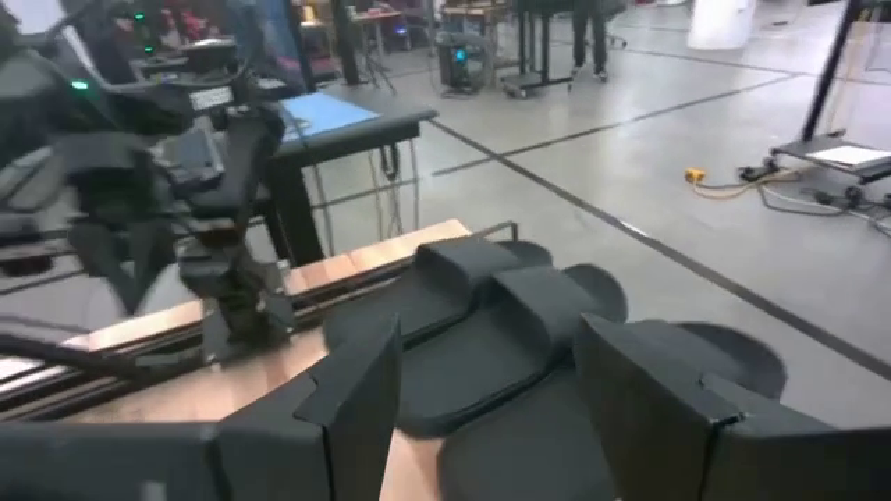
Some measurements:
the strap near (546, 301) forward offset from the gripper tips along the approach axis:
221 mm
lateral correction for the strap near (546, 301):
Right
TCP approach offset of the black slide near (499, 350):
213 mm
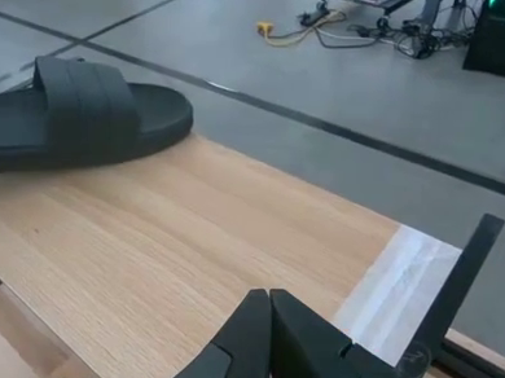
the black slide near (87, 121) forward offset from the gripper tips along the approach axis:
238 mm
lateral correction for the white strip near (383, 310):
Right
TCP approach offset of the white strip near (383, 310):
110 mm
